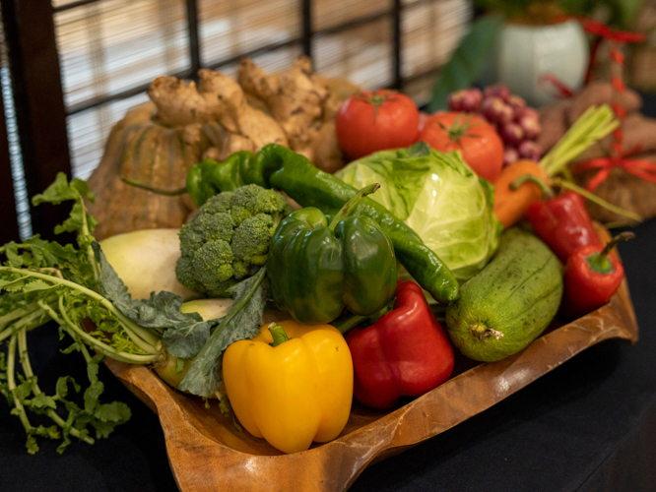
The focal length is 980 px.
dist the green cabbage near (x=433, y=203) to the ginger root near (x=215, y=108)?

21.6 cm.

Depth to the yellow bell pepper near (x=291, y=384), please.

64.7 cm.

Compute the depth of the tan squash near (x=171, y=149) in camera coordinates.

87.2 cm.

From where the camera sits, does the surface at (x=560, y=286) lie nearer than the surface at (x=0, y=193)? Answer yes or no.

Yes.

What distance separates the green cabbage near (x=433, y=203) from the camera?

76.9 cm.

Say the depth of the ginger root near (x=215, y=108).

85.1 cm.

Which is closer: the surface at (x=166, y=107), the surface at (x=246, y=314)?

The surface at (x=246, y=314).

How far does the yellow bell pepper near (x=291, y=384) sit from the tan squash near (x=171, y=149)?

30.9 cm.

